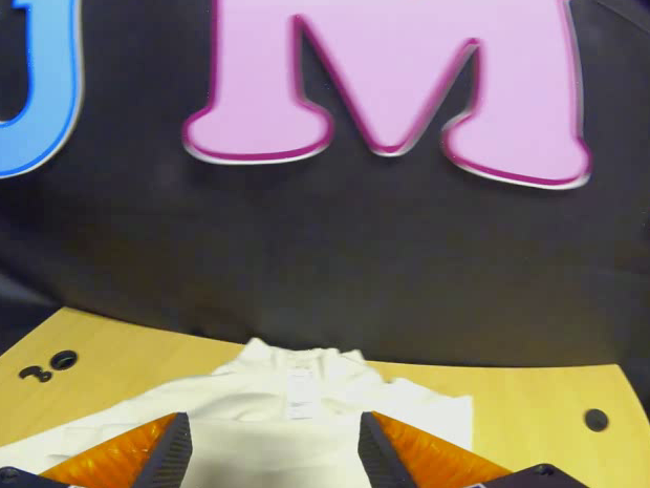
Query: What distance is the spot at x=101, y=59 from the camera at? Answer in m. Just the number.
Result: 0.222
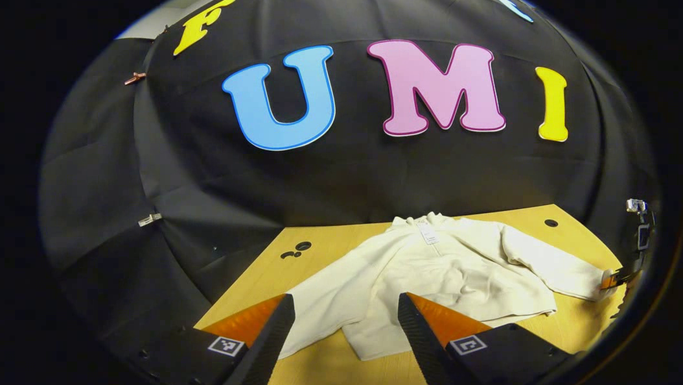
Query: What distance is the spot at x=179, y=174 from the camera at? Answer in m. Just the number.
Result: 0.619
